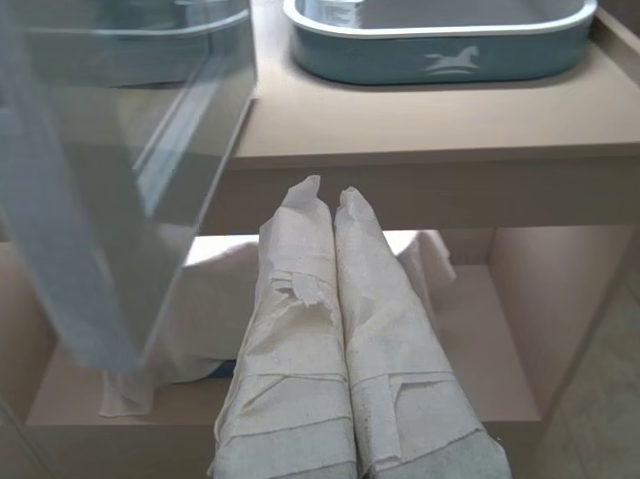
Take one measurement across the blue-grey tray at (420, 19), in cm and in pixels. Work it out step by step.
Physical span ≈ 32.4 cm
Edge pixels: (287, 19), (592, 19)
Span in pixels = 592 − 287 = 305 px
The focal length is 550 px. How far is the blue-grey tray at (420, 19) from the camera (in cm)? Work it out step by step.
Depth = focal length × physical span / span in pixels = 550 × 32.4 / 305 = 58.4 cm
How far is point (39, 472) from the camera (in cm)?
100.2
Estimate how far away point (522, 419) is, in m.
0.853
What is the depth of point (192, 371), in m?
0.902
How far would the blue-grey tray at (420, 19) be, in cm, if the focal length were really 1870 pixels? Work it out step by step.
Depth = focal length × physical span / span in pixels = 1870 × 32.4 / 305 = 198.6 cm
